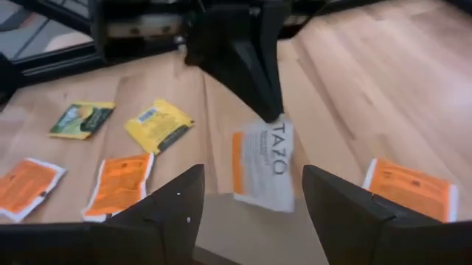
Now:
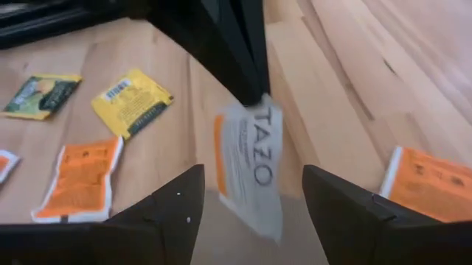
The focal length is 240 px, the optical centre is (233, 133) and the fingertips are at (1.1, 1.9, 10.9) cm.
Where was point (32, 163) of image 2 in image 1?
[77, 173]
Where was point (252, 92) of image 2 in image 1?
[271, 112]
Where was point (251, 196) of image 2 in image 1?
[270, 186]
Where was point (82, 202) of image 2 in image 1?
[124, 203]
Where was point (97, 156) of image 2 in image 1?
[134, 167]
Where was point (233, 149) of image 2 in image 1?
[254, 153]
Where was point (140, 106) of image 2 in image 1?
[167, 128]
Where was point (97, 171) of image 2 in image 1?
[135, 179]
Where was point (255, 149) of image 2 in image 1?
[273, 150]
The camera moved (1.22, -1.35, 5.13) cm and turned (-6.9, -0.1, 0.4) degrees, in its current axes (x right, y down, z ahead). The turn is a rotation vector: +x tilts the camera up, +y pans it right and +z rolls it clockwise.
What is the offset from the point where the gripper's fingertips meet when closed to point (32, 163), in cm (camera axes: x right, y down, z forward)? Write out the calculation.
Same point in image 1: (77, 173)
Lens distortion: small
With the camera's turn undone = (77, 173) rotated by (6.9, 0.1, -0.4) degrees = (80, 145)
Parallax in x = 80 - 32 = 48 px
Pixels from centre = 80 - 233 = -153 px
Depth = (focal length × move right - pixels from centre × move ahead) / parallax = (240 × 1.22 - (-153) × 5.13) / 48 = (292.8 - (-784.89)) / 48 = 1077.69 / 48 = 22.5 cm
Right of the camera ≈ -19.1 cm
Down from the camera ≈ 2.8 cm
From the fingertips = (right, down, depth) - fingertips = (-19.1, 2.8, 22.5) - (1.1, 1.9, 10.9) = (-20.2, 0.9, 11.6) cm
Between the fingers? no
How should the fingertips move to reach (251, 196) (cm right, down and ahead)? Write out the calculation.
Same point in image 1: (270, 186)
Lens distortion: small
With the camera's turn undone = (270, 186) rotated by (6.9, 0.1, -0.4) degrees = (270, 156)
Parallax in y = 156 - 196 = -40 px
Pixels from centre = 156 - 133 = 23 px
Depth = (focal length × move down - pixels from centre × move ahead) / parallax = (240 × (-1.35) - 23 × 5.13) / (-40) = (-324 - 117.99) / (-40) = -441.99 / (-40) = 11.0 cm
Right of the camera = (x - centre x) × depth / focal length = (251 - 233) × 11.0 / 240 = 0.8 cm
Down from the camera = (y - centre y) × depth / focal length = (196 - 133) × 11.0 / 240 = 2.9 cm
From the fingertips = (right, down, depth) - fingertips = (0.8, 2.9, 11.0) - (1.1, 1.9, 10.9) = (-0.3, 1.0, 0.1) cm
Between the fingers? maybe
